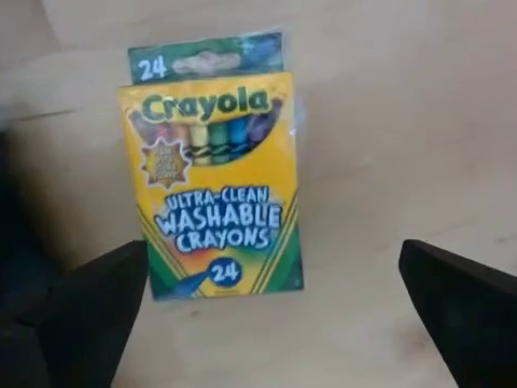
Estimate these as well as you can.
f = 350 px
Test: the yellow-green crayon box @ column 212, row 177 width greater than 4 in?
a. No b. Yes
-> a.
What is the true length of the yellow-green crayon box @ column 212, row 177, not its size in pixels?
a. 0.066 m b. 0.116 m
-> b.
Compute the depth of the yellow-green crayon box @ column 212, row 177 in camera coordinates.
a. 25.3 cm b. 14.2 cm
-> b.
